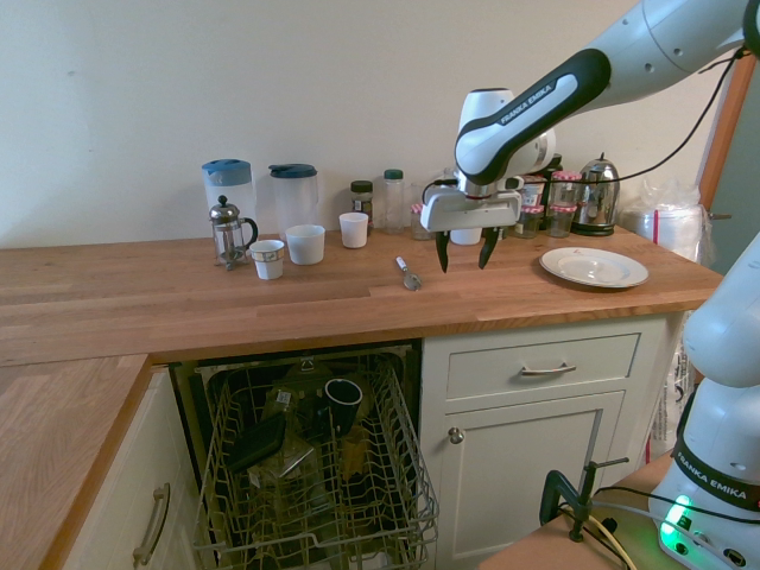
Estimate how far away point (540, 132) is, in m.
0.656
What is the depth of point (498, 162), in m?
0.705
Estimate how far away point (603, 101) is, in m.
0.610
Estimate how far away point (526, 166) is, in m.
0.762
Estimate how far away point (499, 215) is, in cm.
93.1
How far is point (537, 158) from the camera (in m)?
0.764
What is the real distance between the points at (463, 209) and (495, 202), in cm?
6.7
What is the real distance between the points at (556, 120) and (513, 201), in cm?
29.2
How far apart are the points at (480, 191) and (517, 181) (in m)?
0.080
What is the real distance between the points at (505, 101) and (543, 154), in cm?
11.1
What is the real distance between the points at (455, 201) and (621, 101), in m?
0.334
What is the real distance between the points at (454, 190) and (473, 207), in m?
0.051
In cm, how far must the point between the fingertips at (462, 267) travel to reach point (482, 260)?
4.4
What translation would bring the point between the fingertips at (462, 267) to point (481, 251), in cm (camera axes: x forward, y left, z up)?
-0.4, -3.9, 3.4
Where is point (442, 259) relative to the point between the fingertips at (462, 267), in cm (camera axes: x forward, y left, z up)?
-3.6, 4.7, 1.5
